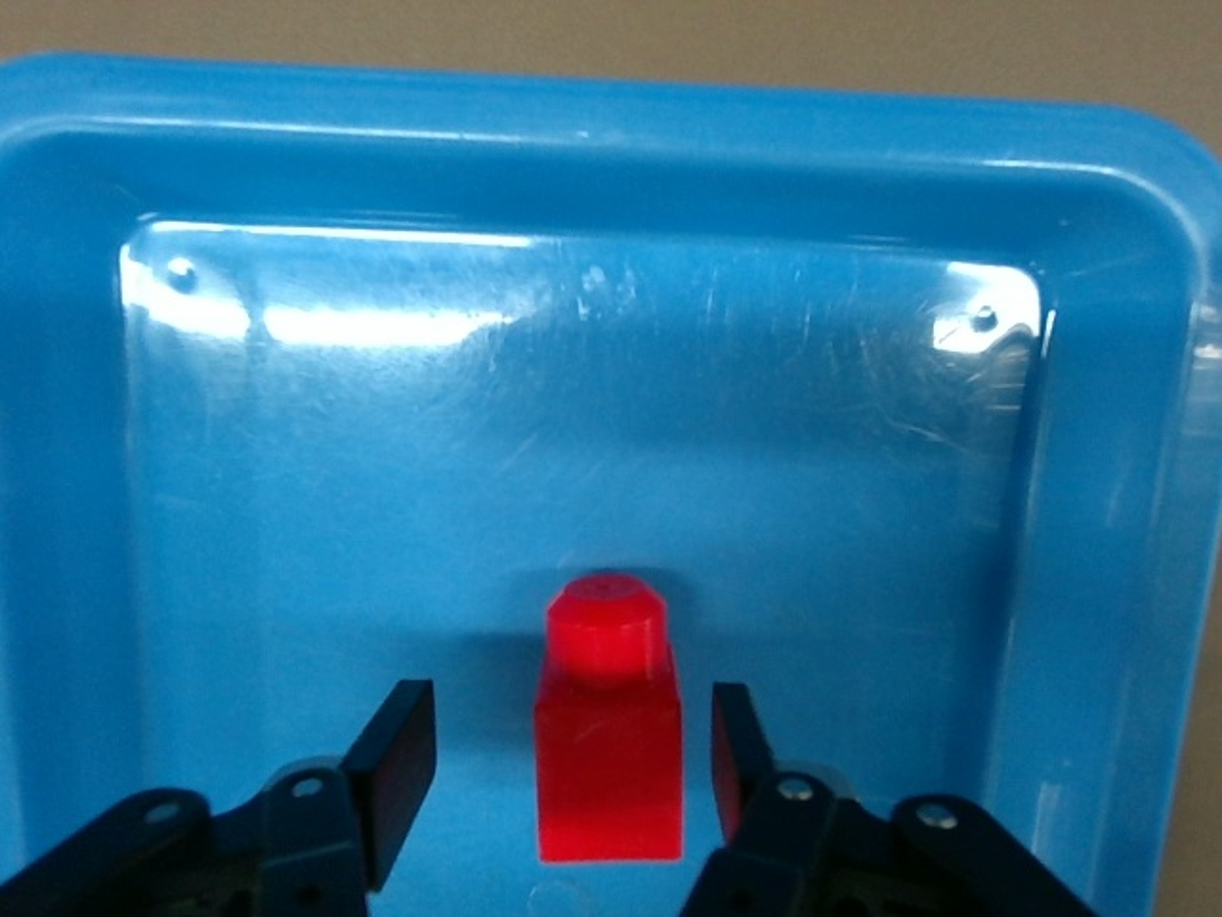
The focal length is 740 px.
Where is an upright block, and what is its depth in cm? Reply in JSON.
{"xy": [606, 744], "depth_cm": 15.3}
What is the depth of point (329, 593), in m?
0.183
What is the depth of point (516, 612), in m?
0.184
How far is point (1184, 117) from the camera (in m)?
0.166
